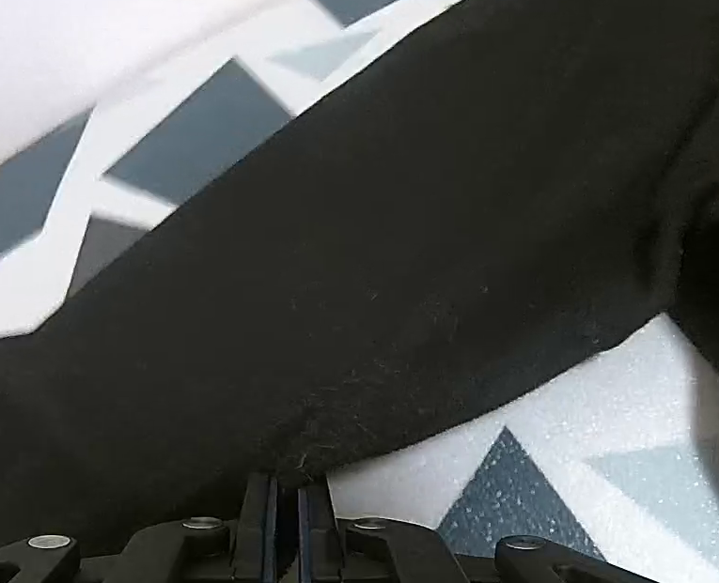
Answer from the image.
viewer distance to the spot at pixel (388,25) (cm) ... 35.2
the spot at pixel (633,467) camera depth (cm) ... 17.1
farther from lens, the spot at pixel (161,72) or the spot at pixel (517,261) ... spot at pixel (161,72)
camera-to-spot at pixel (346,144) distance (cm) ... 21.6
